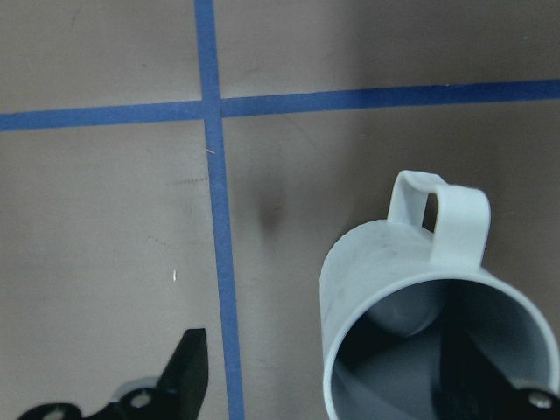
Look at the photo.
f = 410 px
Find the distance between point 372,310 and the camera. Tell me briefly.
Point 372,310 has a depth from the camera of 23.2 centimeters.
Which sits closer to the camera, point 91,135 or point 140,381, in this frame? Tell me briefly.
Of point 91,135 and point 140,381, the shallower in depth is point 91,135.
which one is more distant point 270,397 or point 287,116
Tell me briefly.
Between point 287,116 and point 270,397, the one that lies farther from the camera is point 270,397.
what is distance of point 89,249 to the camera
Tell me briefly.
In this image, the depth of point 89,249 is roughly 23.9 centimeters.
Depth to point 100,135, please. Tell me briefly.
The distance from the camera to point 100,135 is 22.3 centimeters.
